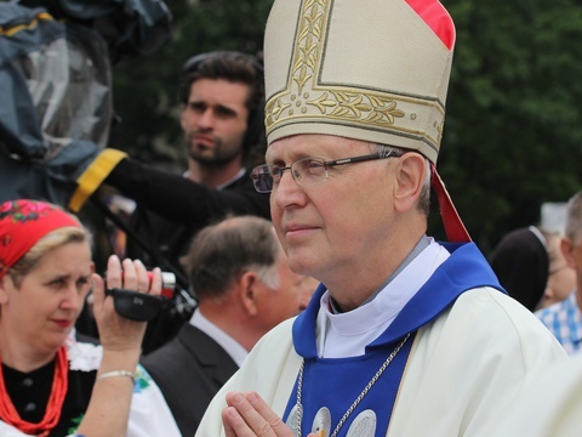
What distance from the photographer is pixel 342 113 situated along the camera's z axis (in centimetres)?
330

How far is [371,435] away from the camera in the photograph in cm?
302

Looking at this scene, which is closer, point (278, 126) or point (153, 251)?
point (278, 126)

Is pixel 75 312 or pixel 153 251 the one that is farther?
pixel 153 251

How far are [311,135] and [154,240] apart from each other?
114 inches

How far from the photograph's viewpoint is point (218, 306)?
4.99 metres

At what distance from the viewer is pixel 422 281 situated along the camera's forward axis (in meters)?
3.15

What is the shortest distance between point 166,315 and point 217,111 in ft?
3.18

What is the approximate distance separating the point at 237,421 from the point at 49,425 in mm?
1783

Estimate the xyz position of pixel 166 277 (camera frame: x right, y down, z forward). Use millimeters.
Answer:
(-444, 210, 4626)

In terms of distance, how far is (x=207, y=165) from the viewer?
6.10m

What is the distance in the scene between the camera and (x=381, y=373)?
3.08 meters

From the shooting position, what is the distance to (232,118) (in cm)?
601

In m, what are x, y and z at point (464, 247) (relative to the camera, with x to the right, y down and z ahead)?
(0.43, 0.07, 3.22)

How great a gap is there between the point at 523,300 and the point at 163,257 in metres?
2.02

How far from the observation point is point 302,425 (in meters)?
3.20

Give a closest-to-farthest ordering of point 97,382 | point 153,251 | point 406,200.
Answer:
point 406,200 < point 97,382 < point 153,251

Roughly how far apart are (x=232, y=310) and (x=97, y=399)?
31.5 inches

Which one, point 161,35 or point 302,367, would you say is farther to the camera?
point 161,35

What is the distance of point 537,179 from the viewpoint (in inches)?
962

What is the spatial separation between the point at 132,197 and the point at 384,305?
240cm

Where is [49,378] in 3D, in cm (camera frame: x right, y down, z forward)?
(-86, 57, 461)

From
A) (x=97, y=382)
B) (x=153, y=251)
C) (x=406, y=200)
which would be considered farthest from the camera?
(x=153, y=251)
